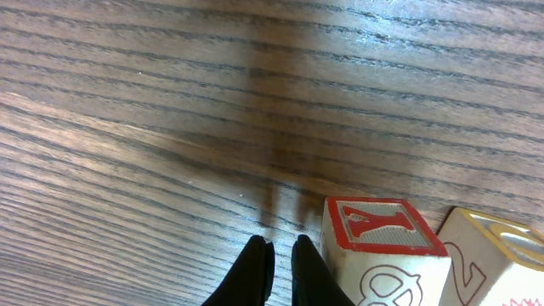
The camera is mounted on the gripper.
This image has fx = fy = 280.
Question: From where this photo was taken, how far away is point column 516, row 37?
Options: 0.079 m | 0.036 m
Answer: 0.079 m

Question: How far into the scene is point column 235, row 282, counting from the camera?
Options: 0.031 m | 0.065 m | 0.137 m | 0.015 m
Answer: 0.065 m

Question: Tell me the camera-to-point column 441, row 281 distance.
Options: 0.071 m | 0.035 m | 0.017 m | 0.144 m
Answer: 0.071 m

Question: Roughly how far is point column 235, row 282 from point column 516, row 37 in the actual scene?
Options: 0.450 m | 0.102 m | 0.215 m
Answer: 0.102 m

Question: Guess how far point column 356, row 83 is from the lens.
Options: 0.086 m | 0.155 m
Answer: 0.086 m

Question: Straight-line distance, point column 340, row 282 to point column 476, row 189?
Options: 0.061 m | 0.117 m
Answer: 0.061 m

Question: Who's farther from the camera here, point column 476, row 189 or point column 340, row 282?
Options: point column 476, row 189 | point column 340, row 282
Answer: point column 476, row 189

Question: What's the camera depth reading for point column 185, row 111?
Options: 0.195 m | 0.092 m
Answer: 0.092 m

